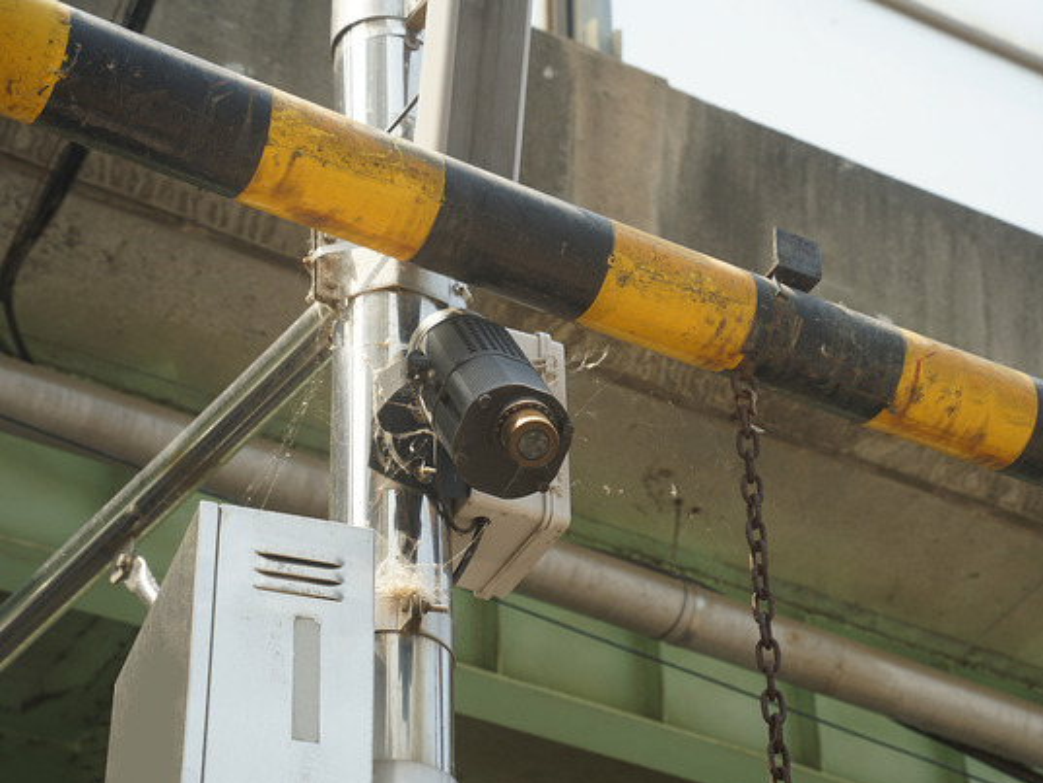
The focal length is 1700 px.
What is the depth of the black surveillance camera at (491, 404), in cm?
250.6
